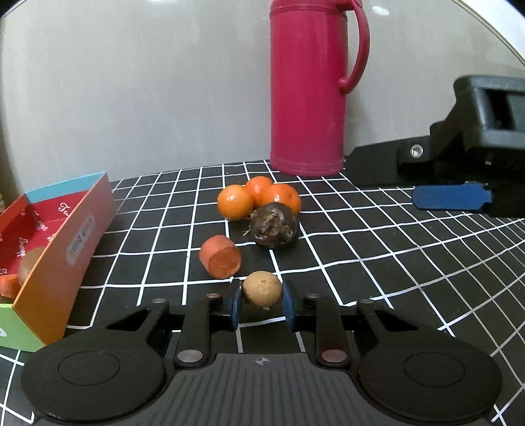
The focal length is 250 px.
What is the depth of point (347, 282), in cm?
19.0
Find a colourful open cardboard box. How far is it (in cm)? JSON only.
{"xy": [66, 256], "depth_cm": 16.2}
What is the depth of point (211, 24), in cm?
32.7
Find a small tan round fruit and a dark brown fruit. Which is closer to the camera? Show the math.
Small tan round fruit: at (262, 288), depth: about 13.4 cm
Dark brown fruit: at (275, 226), depth: about 21.9 cm
Depths: 13.4 < 21.9
Closer: small tan round fruit
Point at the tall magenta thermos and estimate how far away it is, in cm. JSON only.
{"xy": [308, 88], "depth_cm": 31.4}
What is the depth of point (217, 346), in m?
0.15
